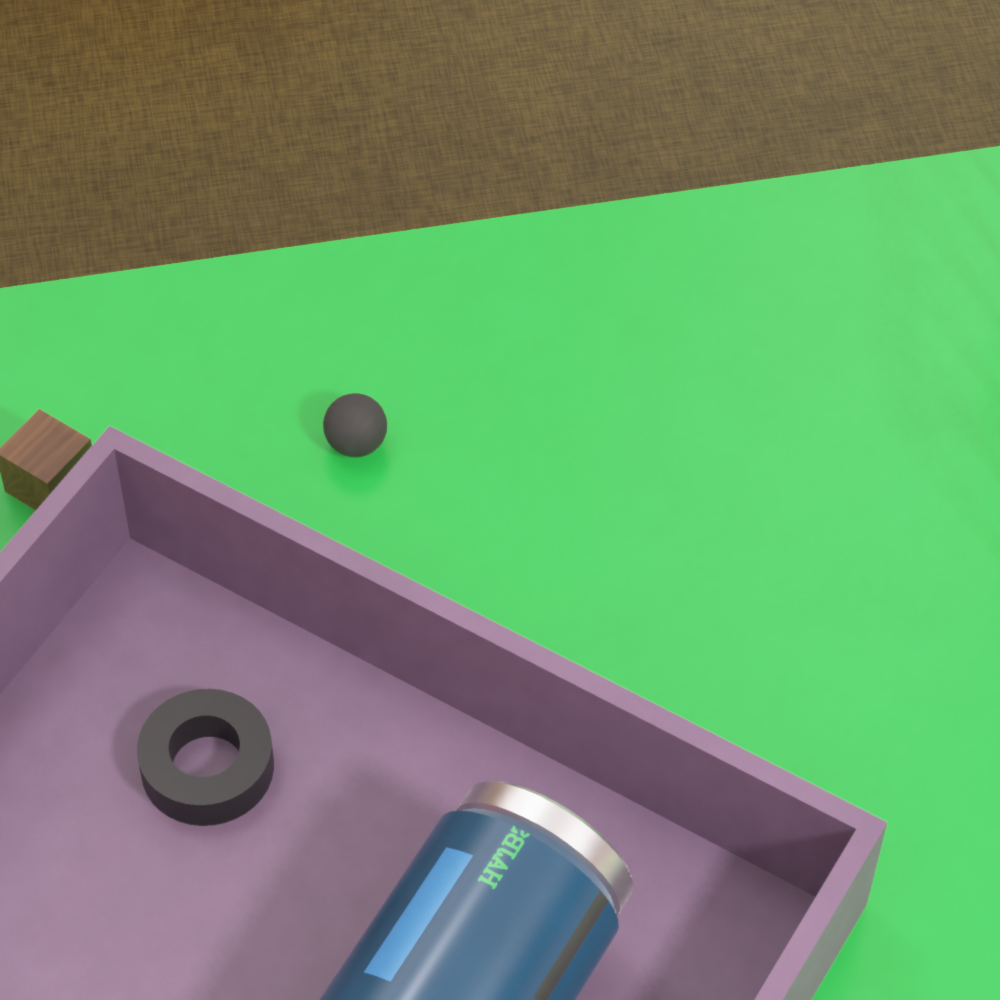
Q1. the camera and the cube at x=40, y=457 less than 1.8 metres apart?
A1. Yes.

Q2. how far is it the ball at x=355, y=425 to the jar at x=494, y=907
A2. Best guess: 0.32 metres.

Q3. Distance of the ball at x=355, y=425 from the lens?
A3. 1.33 metres, roughly.

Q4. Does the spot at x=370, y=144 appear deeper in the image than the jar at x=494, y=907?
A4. Yes.

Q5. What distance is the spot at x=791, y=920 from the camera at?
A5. Somewhere near 1.20 metres.

